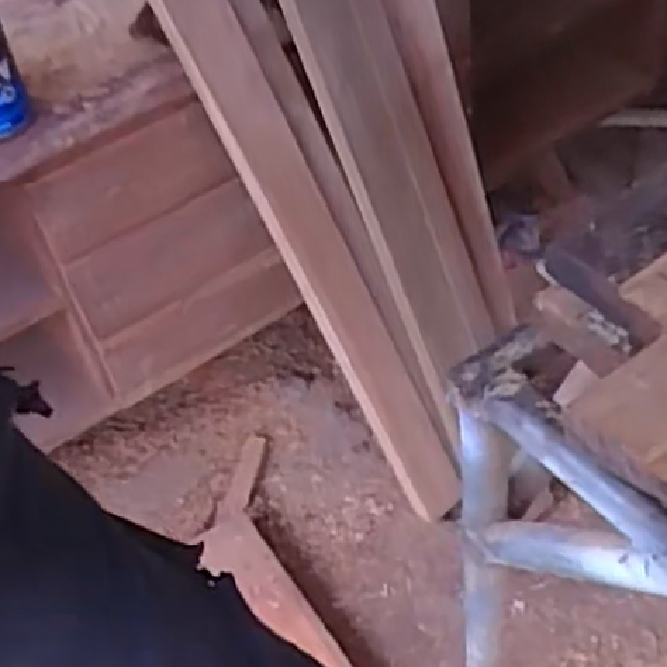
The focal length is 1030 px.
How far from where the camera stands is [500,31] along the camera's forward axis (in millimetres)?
1570

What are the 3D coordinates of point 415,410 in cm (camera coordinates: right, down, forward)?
(12.8, 11.9, 157.9)

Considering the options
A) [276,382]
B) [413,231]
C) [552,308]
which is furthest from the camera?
[276,382]

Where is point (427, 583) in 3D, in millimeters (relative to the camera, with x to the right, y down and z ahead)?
(145, 388, 1568)

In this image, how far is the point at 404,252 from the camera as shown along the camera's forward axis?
4.857 ft

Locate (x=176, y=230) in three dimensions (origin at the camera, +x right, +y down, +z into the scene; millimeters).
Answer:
(-217, -142, 1463)

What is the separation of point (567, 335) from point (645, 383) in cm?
11.8

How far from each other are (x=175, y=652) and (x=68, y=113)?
3.873 ft

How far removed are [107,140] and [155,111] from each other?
6.9 centimetres

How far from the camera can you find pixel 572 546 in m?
0.901

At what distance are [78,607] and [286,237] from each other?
129.6cm

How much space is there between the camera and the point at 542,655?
1505mm

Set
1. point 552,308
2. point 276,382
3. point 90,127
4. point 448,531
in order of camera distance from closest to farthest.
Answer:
point 552,308 → point 90,127 → point 448,531 → point 276,382

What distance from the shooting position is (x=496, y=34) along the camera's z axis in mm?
1574

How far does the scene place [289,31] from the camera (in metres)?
1.360

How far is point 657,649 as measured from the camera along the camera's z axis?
1.458m

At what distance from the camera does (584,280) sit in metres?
0.836

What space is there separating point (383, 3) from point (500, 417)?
62.6cm

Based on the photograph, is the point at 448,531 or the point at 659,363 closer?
the point at 659,363

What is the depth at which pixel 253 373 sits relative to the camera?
6.192 feet

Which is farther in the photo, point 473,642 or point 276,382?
point 276,382

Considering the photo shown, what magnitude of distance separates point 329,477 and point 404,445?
16.6cm

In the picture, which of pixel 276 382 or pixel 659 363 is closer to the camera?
pixel 659 363
